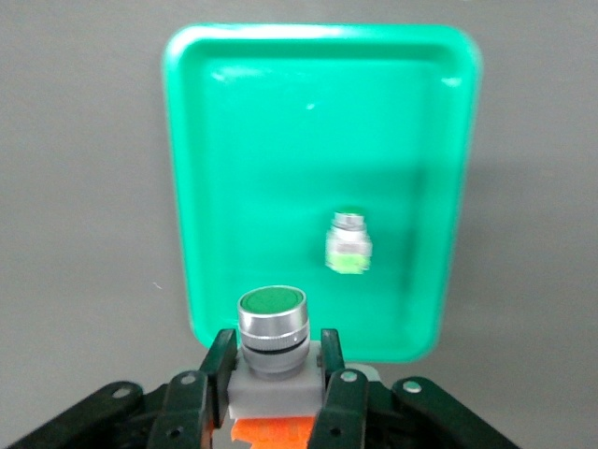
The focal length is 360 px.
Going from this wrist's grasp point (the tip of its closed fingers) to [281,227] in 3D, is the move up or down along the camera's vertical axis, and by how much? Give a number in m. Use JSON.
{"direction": "up", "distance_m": 0.063}

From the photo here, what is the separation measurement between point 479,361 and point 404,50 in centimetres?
35.4

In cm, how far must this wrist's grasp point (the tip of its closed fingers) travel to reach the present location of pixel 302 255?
22.8

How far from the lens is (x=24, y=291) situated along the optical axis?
1.390ft

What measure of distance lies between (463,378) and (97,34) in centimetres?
53.4

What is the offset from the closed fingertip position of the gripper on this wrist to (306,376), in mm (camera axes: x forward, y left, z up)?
(-28, -12, 7)

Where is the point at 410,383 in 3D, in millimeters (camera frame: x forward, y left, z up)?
(109, -33, -47)

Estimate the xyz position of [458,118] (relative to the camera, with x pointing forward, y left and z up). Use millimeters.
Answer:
(309, -134, 94)

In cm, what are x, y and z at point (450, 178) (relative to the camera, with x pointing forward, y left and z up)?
(32.7, -13.5, 4.6)

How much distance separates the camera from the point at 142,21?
31.9 centimetres

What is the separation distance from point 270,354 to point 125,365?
0.407m

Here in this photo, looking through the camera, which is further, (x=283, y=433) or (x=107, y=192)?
(x=107, y=192)

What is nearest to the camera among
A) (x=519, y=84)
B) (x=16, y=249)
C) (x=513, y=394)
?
(x=519, y=84)

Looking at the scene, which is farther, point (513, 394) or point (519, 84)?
point (513, 394)

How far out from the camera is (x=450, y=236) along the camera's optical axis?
0.346m

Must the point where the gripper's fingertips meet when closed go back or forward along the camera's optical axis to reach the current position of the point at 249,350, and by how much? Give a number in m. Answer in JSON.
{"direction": "back", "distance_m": 0.028}

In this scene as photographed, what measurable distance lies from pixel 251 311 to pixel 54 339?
439 millimetres

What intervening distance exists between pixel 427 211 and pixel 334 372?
26.9 centimetres

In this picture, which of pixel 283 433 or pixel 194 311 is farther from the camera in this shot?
pixel 194 311

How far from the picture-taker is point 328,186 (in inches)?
14.28

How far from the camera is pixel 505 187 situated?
1.164 ft

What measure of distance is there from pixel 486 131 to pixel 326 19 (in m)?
0.178

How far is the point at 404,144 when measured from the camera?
13.58 inches

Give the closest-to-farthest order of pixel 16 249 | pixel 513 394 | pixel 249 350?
pixel 249 350
pixel 16 249
pixel 513 394

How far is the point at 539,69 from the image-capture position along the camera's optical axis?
1.041 ft

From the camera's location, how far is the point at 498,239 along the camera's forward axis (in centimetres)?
37.4

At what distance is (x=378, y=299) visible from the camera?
15.90 inches
